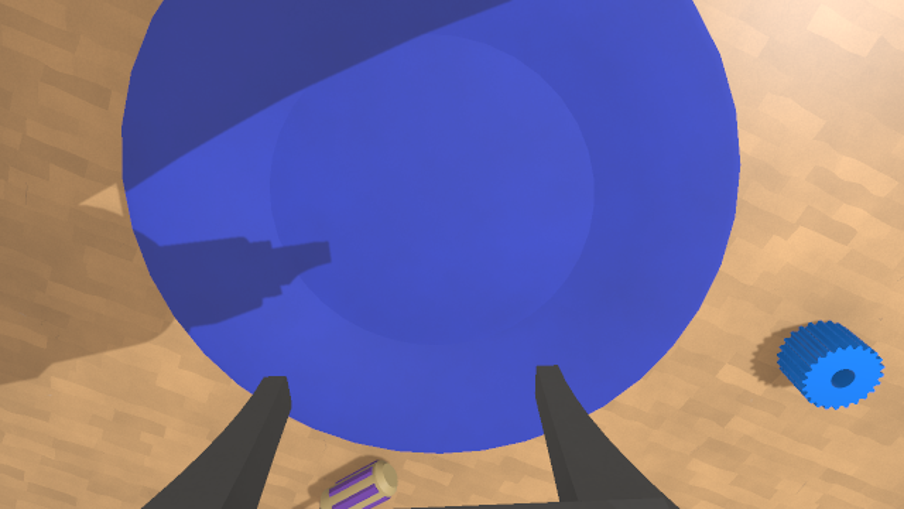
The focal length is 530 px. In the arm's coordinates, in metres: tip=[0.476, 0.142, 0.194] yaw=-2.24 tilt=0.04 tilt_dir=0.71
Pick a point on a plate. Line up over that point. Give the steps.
Plate: at (431, 200)
Going straight down, the gripper lands at: (434, 220)
Gap right in the picture ≈ -0.001 m
Gap up in the picture ≈ 0.009 m
Picture right, in the arm's axes = (cos(yaw), sin(yaw)) = (cos(-2.24), sin(-2.24)) = (-0.620, -0.784)
Picture up, in the arm's axes = (-sin(yaw), cos(yaw)) = (0.784, -0.620)
Move = gap right × picture right + gap up × picture up = -0.001 × (-0.620, -0.784) + 0.009 × (0.784, -0.620) = (0.008, -0.005) m
Goal = tip + move = (0.476, 0.142) + (0.008, -0.005) = (0.484, 0.137) m
Length of the move = √(0.008² + (-0.005)²) = 0.009 m
Lined up already (within 0.02 m)? 0.009 < 0.02, so yes
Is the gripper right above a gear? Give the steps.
Gear: at (825, 357)
Going straight down, the gripper lands at: (434, 220)
Gap right in the picture ≈ 0.176 m
Gap up in the picture ≈ -0.064 m
Picture right, in the arm's axes = (cos(yaw), sin(yaw)) = (cos(-2.24), sin(-2.24)) = (-0.620, -0.784)
Picture up, in the arm's axes = (-sin(yaw), cos(yaw)) = (0.784, -0.620)
Move = gap right × picture right + gap up × picture up = 0.176 × (-0.620, -0.784) + (-0.064) × (0.784, -0.620) = (-0.159, -0.098) m
Goal = tip + move = (0.476, 0.142) + (-0.159, -0.098) = (0.317, 0.044) m
Length of the move = √((-0.159)² + (-0.098)²) = 0.187 m
Lined up (within 0.02 m)? 0.187 ≥ 0.02, so no
